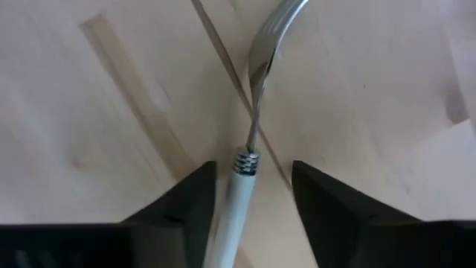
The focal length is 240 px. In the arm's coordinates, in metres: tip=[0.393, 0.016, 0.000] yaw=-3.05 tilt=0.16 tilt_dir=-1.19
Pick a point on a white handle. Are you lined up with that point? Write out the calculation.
White handle: pixel (242, 182)
Spot straight below the gripper: (259, 172)
Error right in the image ≈ -0.008 m
Error up in the image ≈ 0.000 m
Image right, in the arm's axes = (cos(yaw), sin(yaw)) = (cos(-3.05), sin(-3.05)) = (-0.996, -0.091)
Image up, in the arm's axes = (-sin(yaw), cos(yaw)) = (0.091, -0.996)
Move = error right · image right + error up · image up = -0.008 · (-0.996, -0.091) + 0.000 · (0.091, -0.996) = (0.008, 0.001) m
Goal = tip + move = (0.393, 0.016) + (0.008, 0.001) = (0.401, 0.017) m
Length of the move = √(0.008² + 0.001²) = 0.008 m
Lined up (within 0.02 m)? 0.008 < 0.02, so yes
